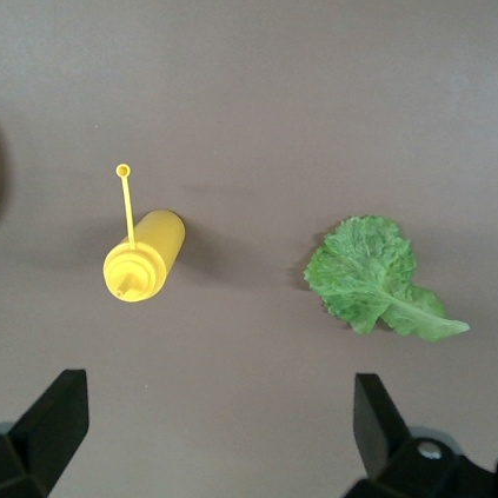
If this photo were flipped top-to-bottom, would the lettuce be to the left or right of the yellow squeeze bottle at pixel (138, 265)? right
If a spotlight sweeping sideways lit the lettuce first and then the yellow squeeze bottle at pixel (138, 265), which way was it moving, left or right? left
